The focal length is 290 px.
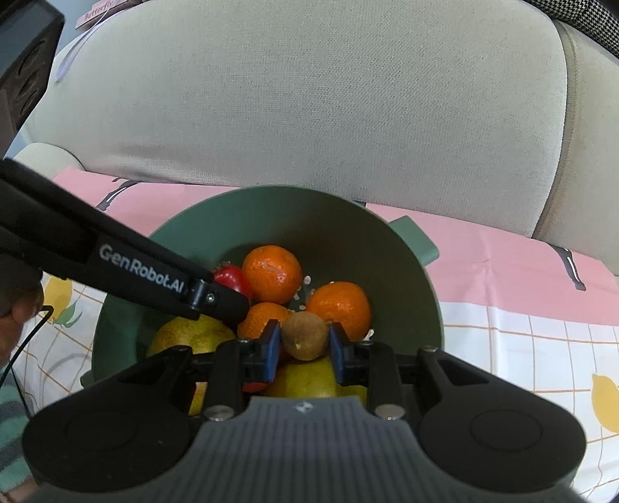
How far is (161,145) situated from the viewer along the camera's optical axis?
1.092 ft

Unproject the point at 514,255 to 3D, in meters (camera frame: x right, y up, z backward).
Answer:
(0.211, 0.005, -0.245)

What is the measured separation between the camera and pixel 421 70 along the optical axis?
0.22 metres

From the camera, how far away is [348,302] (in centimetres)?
18.0

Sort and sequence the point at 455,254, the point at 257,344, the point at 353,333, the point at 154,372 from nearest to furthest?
the point at 154,372, the point at 257,344, the point at 353,333, the point at 455,254

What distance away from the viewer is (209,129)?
0.31 meters

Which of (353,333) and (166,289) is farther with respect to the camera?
(353,333)

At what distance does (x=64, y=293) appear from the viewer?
23.5 cm

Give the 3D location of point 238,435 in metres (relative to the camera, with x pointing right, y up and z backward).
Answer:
(-0.014, -0.034, -0.049)

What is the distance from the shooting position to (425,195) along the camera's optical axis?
0.29 m

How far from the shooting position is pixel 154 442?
0.145ft

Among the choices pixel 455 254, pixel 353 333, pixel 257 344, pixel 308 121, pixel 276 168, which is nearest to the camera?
pixel 257 344

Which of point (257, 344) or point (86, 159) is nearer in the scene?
point (257, 344)

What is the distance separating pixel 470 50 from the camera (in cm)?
19.7

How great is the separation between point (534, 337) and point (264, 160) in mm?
326

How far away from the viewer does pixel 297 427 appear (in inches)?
2.00

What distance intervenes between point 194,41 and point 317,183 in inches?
9.31

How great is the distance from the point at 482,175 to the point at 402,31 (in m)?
0.17

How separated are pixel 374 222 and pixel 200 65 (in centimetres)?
28.4

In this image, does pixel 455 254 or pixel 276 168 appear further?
pixel 276 168

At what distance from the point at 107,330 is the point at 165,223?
8.1 cm

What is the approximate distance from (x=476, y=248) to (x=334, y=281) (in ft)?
0.53

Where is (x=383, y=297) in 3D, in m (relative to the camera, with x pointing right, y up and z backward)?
(0.046, -0.023, -0.176)
